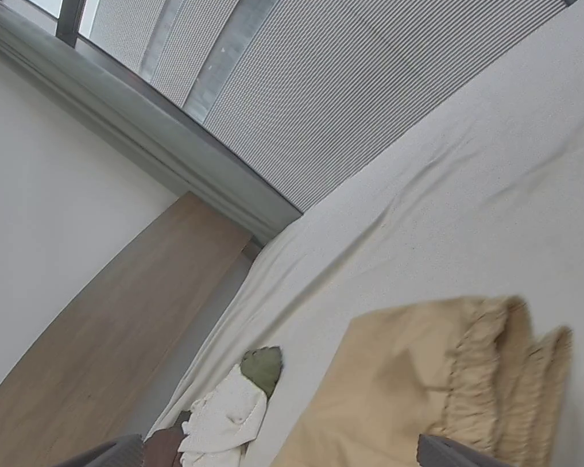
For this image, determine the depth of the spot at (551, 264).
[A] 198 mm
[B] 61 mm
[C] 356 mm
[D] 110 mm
A
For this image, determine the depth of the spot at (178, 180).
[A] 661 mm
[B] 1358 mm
B
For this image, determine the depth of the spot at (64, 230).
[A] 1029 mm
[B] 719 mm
A
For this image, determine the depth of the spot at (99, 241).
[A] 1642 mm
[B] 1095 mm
B
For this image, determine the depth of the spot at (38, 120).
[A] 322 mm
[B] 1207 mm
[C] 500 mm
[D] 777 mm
B
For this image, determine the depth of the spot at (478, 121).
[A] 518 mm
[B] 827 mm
A
